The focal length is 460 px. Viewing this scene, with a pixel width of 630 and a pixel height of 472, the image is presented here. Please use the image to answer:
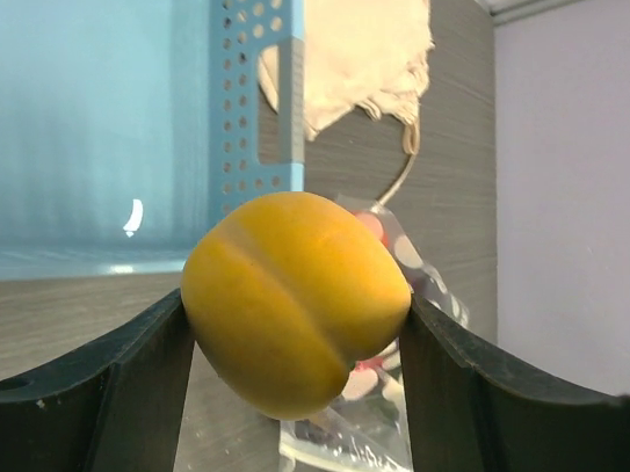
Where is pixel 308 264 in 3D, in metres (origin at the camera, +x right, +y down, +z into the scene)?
(-0.002, 0.007, 0.111)

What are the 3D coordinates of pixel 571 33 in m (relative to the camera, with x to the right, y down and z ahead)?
(0.421, -0.333, 0.764)

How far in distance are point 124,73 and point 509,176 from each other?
717mm

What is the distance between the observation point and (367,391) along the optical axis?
1.087ft

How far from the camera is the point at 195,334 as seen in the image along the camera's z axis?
12.3 cm

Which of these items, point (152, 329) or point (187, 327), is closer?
point (152, 329)

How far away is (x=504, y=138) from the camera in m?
0.83

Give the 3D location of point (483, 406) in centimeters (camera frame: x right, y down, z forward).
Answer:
(2.8, 2.8, 7.5)

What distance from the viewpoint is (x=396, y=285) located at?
0.12 m

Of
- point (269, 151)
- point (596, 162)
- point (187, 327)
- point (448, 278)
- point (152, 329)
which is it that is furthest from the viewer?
point (596, 162)

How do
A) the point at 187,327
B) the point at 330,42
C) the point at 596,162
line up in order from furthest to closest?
the point at 596,162, the point at 330,42, the point at 187,327

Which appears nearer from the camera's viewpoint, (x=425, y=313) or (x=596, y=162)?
(x=425, y=313)

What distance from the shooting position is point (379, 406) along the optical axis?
338 mm

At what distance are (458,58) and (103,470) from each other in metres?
0.72

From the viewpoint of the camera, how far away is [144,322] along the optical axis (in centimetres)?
10.9

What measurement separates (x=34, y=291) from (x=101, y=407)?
208 millimetres

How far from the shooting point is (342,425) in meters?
0.30

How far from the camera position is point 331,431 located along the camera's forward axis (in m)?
0.29

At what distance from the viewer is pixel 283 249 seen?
0.11 m

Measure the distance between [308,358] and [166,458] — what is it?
45mm

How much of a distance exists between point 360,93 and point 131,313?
11.19 inches

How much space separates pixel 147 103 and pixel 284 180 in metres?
0.11

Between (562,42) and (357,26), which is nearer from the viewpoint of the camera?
(357,26)
